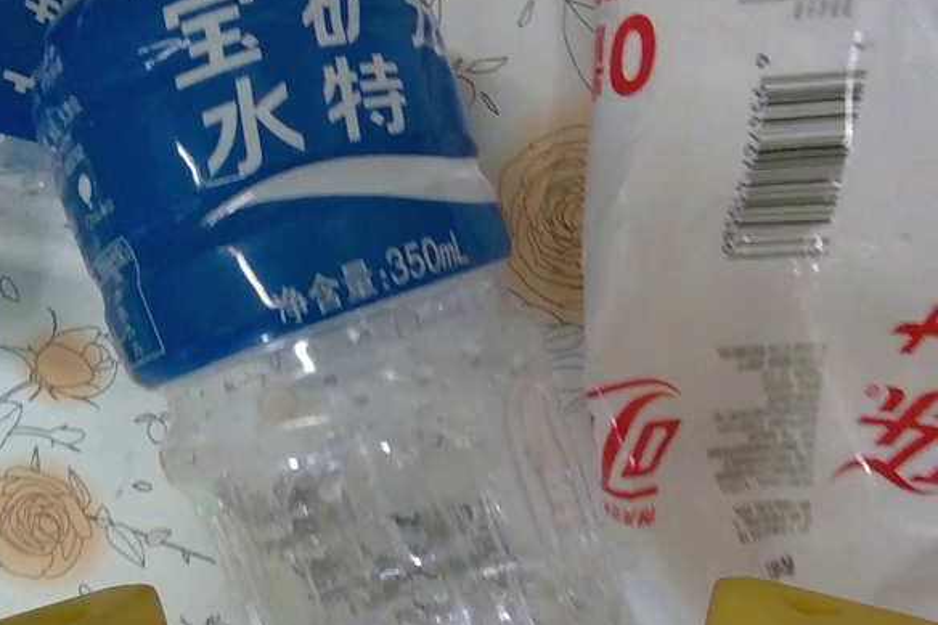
- How far the fingers are from the white-labelled bottle at pixel column 762, row 310?
- 7.7 cm from the fingertips.
- Please give the horizontal and the vertical move that line up the jaws with the blue label at pixel column 296, row 198.
- Jog 1.6 cm left and 5.9 cm up.
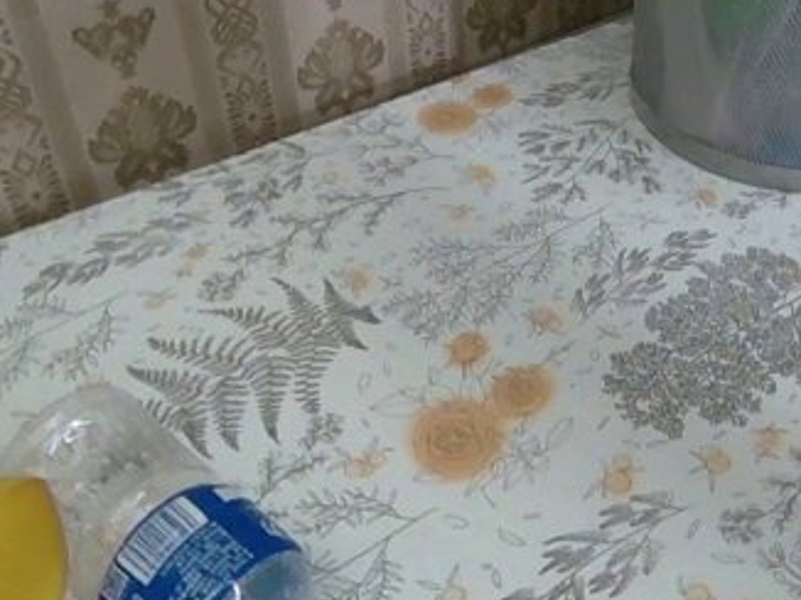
- How far the fingers are from the blue-labelled bottle at pixel column 195, row 571?
- 28.2 cm from the fingertips.
